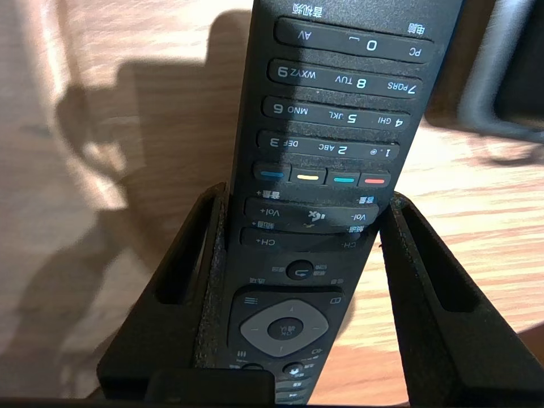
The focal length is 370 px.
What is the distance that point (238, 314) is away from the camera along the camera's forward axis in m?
0.117

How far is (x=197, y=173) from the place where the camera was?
0.190 metres

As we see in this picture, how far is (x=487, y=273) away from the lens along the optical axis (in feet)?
0.779

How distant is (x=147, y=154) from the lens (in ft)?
0.610

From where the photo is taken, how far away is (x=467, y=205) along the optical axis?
8.90 inches

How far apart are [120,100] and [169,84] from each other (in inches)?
0.97

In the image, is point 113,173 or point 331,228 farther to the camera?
point 113,173

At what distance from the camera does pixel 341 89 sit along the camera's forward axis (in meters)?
0.090

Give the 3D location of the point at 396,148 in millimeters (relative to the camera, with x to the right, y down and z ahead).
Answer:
(33, -15, 98)

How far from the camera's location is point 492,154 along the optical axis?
21.8 cm

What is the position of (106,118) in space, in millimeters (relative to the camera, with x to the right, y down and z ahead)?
(-80, -41, 179)

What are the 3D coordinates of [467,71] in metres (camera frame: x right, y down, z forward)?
(0.089, -0.060, 0.166)

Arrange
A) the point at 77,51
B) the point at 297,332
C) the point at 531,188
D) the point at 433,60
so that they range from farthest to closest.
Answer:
1. the point at 531,188
2. the point at 77,51
3. the point at 297,332
4. the point at 433,60

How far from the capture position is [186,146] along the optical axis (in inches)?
7.34

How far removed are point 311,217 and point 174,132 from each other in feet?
0.351

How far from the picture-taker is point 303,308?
0.118 metres

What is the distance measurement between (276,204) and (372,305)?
15.8cm

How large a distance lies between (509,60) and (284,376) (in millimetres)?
159

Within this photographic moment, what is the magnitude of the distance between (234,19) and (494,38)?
0.114 m

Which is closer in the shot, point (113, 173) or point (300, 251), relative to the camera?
point (300, 251)

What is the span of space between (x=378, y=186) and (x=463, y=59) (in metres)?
0.104

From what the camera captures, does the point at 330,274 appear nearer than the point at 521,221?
Yes

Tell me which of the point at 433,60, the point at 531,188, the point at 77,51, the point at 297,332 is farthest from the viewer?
the point at 531,188
